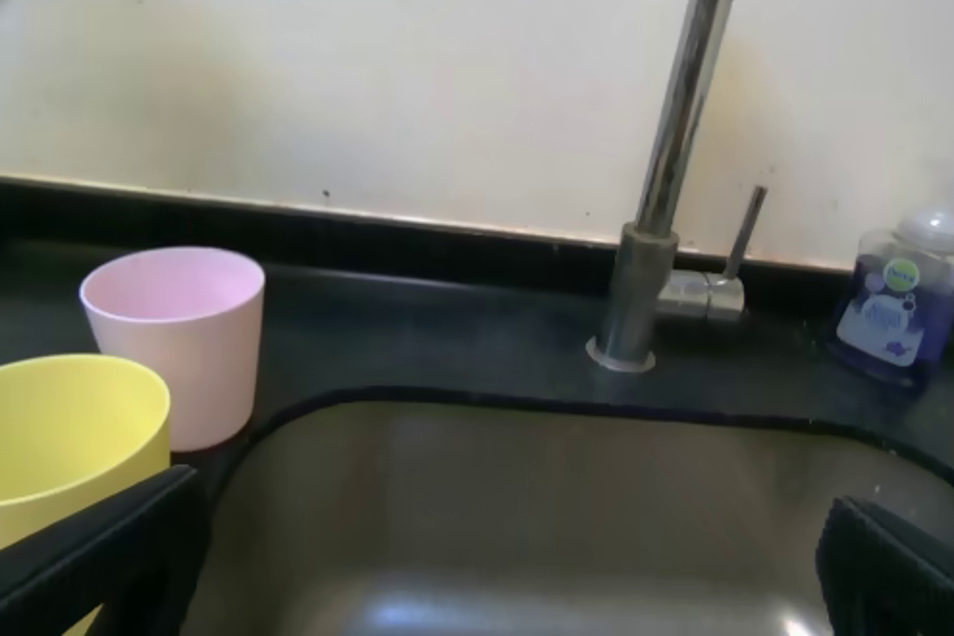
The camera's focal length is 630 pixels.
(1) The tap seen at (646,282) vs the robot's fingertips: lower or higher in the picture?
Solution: higher
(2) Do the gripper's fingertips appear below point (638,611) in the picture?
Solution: no
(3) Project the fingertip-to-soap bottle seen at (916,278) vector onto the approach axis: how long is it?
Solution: 0.313 m
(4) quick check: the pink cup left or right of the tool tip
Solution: left
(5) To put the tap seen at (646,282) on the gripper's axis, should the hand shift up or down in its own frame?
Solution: down
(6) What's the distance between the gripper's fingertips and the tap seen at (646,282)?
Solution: 0.307 m
